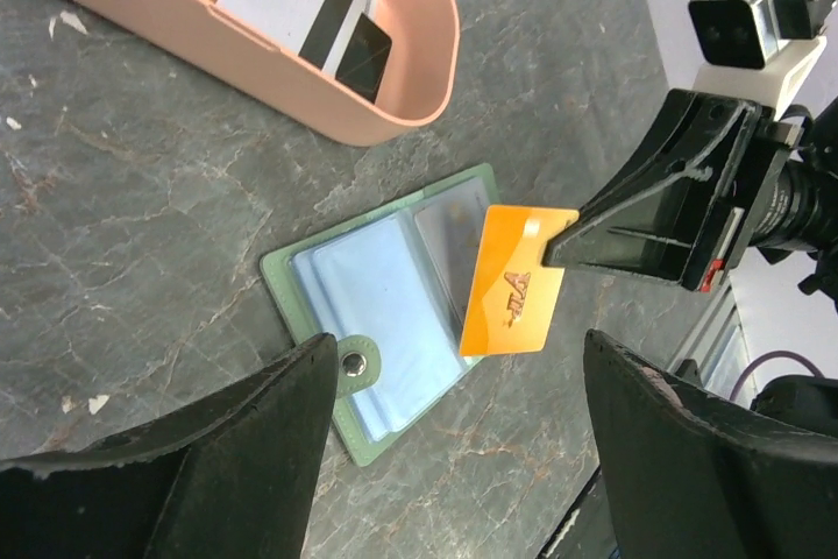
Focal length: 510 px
Direction to move the gripper sideways, toward the orange credit card: right.
To line up with the gripper, the green cover at (281,278) should be shifted sideways, as seen in the image, to the right.
